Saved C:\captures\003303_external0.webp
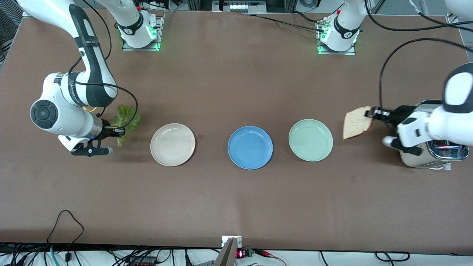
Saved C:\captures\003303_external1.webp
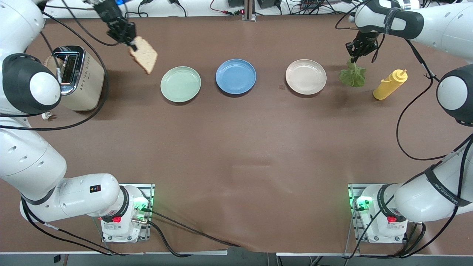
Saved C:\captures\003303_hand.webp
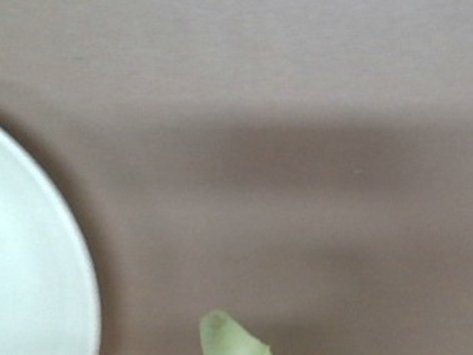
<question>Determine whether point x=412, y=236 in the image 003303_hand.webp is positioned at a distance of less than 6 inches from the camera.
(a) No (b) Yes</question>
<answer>a</answer>
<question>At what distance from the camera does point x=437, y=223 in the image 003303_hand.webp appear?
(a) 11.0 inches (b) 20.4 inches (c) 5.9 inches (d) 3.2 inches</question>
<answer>a</answer>
